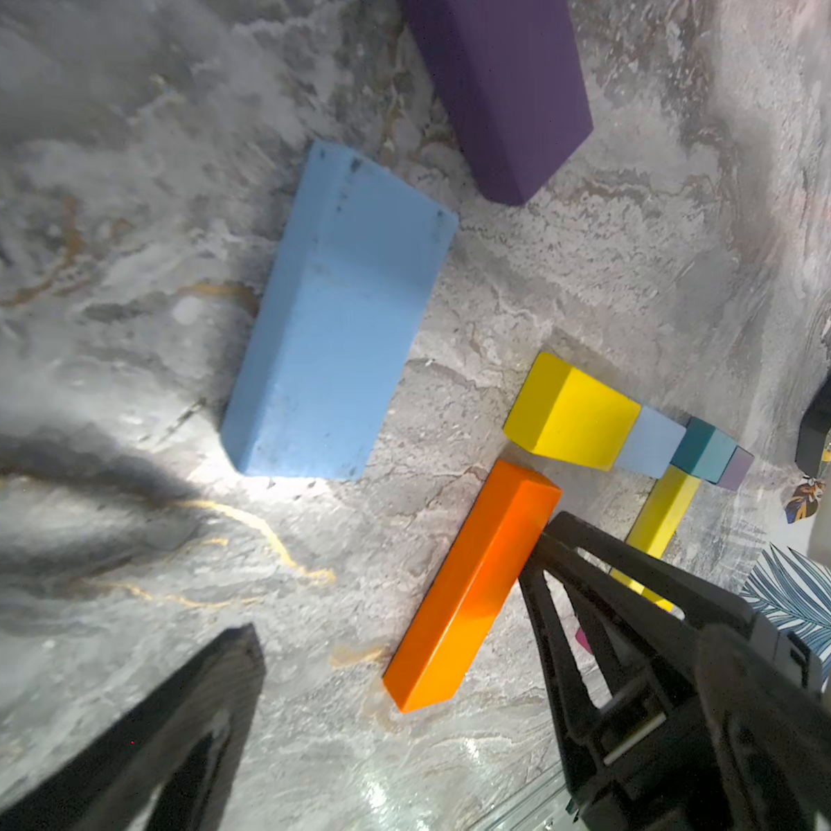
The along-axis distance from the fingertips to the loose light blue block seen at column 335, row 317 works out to 24mm.
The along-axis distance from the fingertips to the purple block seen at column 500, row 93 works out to 47mm.
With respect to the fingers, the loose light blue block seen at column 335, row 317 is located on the left.
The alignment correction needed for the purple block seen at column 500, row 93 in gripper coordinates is 4mm to the right and 96mm up.
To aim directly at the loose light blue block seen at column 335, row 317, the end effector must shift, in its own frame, up.
